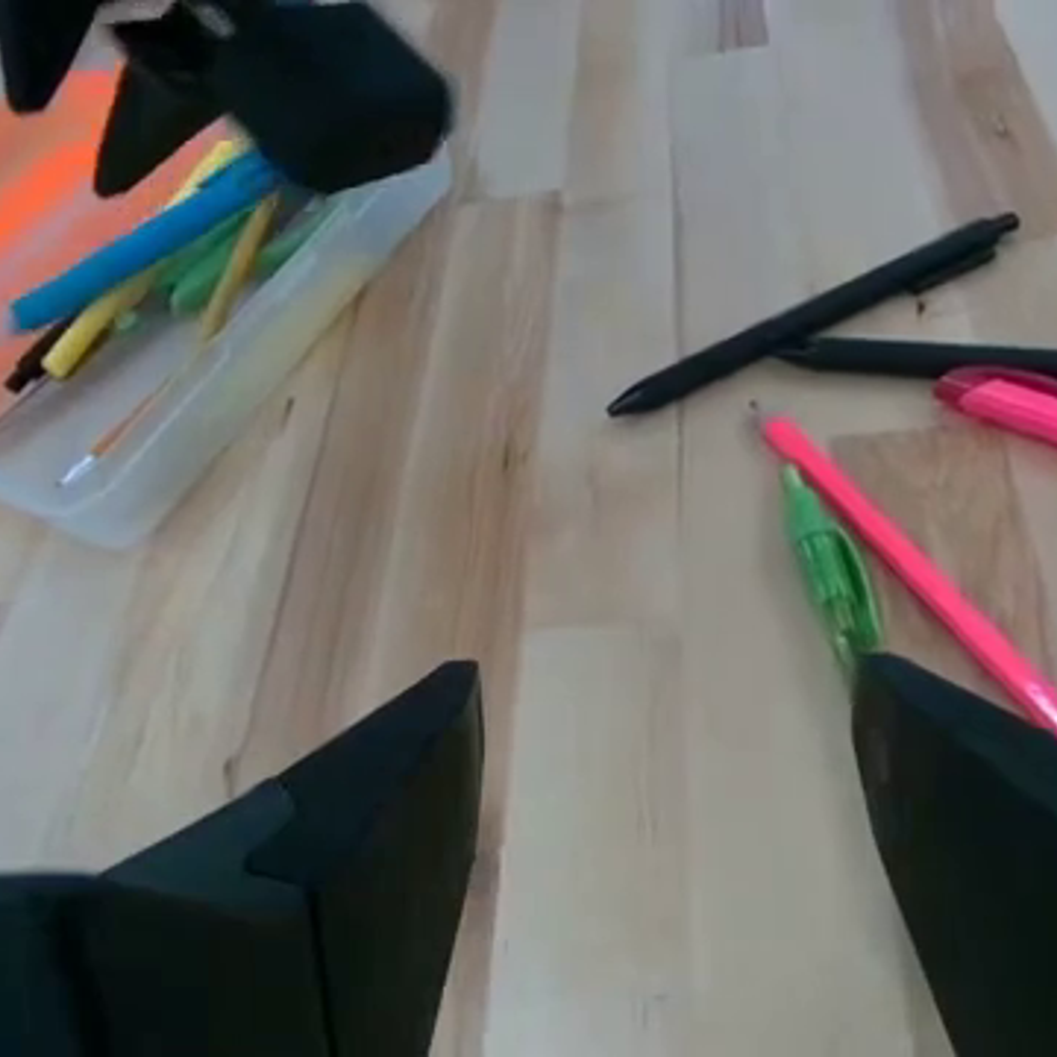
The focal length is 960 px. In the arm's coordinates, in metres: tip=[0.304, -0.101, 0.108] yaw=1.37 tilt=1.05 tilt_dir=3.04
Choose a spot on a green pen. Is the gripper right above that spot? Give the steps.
Green pen: at (826, 565)
Going straight down, the gripper lands at: (740, 981)
Gap right in the picture ≈ 0.032 m
Gap up in the picture ≈ 0.095 m
Picture right, in the arm's axes = (cos(yaw), sin(yaw)) = (cos(1.37), sin(1.37)) = (0.199, 0.980)
Picture up, in the arm's axes = (-sin(yaw), cos(yaw)) = (-0.980, 0.199)
Move = gap right × picture right + gap up × picture up = 0.032 × (0.199, 0.980) + 0.095 × (-0.980, 0.199) = (-0.087, 0.050) m
New position = tip + move = (0.304, -0.101) + (-0.087, 0.050) = (0.217, -0.051) m
Distance to move = √((-0.087)² + 0.050²) = 0.100 m
Lined up (within 0.02 m)? 0.100 ≥ 0.02, so no
